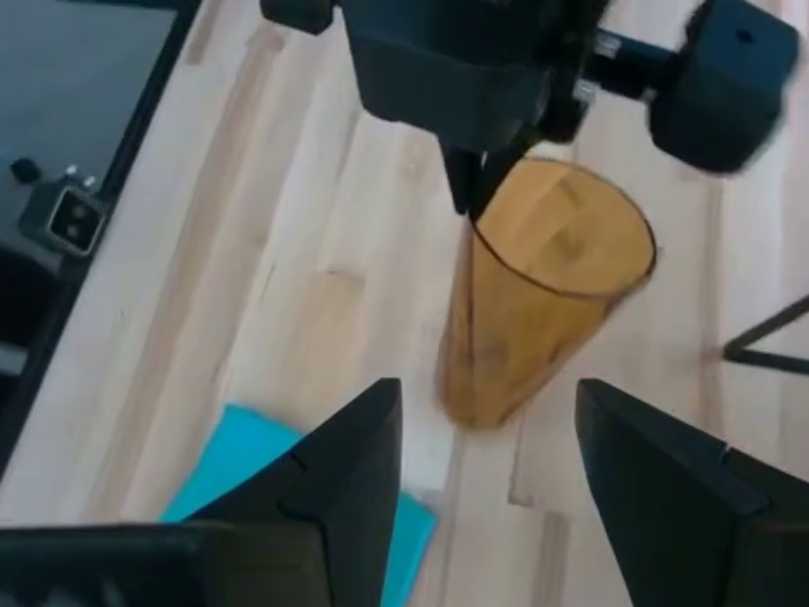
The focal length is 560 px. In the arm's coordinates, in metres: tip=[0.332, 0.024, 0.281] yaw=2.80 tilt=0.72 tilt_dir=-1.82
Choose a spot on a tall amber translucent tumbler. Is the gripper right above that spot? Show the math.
Tall amber translucent tumbler: at (557, 246)
Spot straight below the gripper: (500, 483)
Offset right in the image ≈ 0.034 m
Offset up in the image ≈ 0.112 m
Image right, in the arm's axes = (cos(yaw), sin(yaw)) = (cos(2.80), sin(2.80)) = (-0.942, 0.335)
Image up, in the arm's axes = (-sin(yaw), cos(yaw)) = (-0.335, -0.942)
Move = offset right × image right + offset up × image up = 0.034 × (-0.942, 0.335) + 0.112 × (-0.335, -0.942) = (-0.070, -0.094) m
Goal = tip + move = (0.332, 0.024) + (-0.070, -0.094) = (0.262, -0.070) m
Distance to move = √((-0.070)² + (-0.094)²) = 0.117 m
Lined up (within 0.02 m)? 0.117 ≥ 0.02, so no
